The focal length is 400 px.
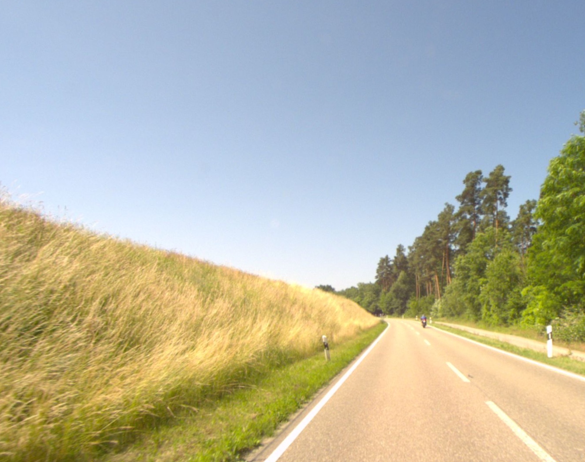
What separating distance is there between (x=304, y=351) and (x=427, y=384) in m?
6.75

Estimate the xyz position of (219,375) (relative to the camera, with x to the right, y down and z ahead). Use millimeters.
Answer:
(-1383, 2808, 7963)

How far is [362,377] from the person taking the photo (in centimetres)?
1023

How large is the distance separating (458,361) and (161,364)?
963cm

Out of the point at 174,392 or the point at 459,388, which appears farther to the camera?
the point at 459,388

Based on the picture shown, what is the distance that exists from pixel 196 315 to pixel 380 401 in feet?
19.8

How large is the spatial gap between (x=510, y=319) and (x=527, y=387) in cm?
3358

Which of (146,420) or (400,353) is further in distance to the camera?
(400,353)

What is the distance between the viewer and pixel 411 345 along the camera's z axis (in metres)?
20.1

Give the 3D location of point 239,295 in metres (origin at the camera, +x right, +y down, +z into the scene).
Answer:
(-2.30, 3.05, 19.72)

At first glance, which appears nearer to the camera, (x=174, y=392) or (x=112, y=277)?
(x=174, y=392)

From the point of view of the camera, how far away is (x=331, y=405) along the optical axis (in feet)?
23.6

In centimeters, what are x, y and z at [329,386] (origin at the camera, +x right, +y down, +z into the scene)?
(87, 375, 933)

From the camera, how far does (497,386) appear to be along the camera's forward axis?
7.68 metres

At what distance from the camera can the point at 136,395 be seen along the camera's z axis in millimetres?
6465

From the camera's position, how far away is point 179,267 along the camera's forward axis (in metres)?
19.4

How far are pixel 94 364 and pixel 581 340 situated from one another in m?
21.8

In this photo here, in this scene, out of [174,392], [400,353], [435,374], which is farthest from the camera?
[400,353]

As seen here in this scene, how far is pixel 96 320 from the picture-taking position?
934 centimetres

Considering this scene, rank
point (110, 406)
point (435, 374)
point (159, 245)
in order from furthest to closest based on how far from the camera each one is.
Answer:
1. point (159, 245)
2. point (435, 374)
3. point (110, 406)

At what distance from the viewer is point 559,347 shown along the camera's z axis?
19.9 m

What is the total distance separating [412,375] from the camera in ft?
32.8

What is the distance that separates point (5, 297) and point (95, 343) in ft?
5.01
